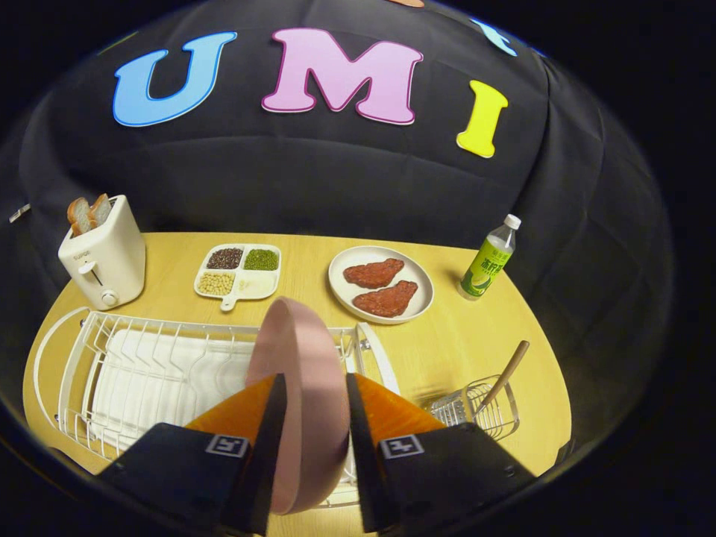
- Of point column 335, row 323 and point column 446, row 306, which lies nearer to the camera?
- Point column 335, row 323
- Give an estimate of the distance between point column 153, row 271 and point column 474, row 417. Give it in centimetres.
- Roughly 60.6 centimetres
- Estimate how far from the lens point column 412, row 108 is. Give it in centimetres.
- Roughly 45.5 centimetres
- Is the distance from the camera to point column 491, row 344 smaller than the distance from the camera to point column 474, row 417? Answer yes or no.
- No
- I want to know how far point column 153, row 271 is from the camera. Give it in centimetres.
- Roughly 37.3 centimetres
